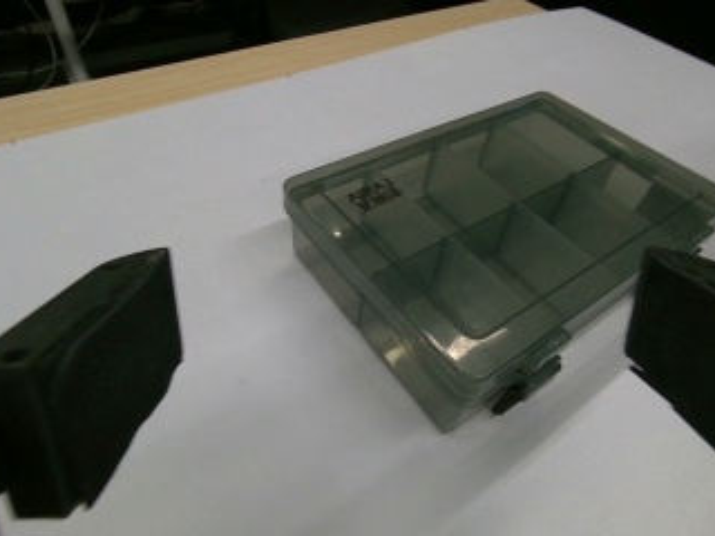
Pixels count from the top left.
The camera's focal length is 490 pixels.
Prompt: Locate the box and estimate the distance from the camera (metres).
Response: column 503, row 237, 0.260 metres

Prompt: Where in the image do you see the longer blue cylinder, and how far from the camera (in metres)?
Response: This photo doesn't show any longer blue cylinder.

Prompt: What is the distance between the camera and pixel column 401, row 465? Answer in a sentence.
Response: It's about 0.194 metres away.

